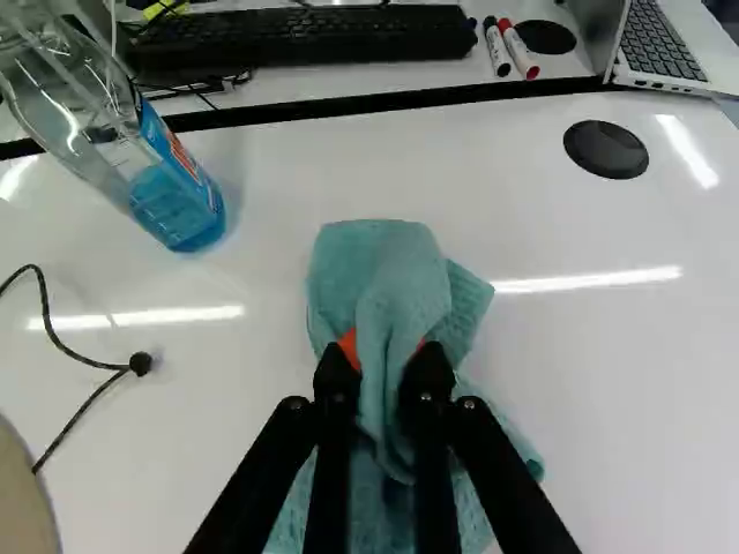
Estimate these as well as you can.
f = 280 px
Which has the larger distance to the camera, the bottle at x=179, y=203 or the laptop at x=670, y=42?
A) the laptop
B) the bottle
A
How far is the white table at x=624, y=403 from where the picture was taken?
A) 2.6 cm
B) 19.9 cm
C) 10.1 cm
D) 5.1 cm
B
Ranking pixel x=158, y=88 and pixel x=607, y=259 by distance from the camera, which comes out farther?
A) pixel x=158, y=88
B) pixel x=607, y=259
A
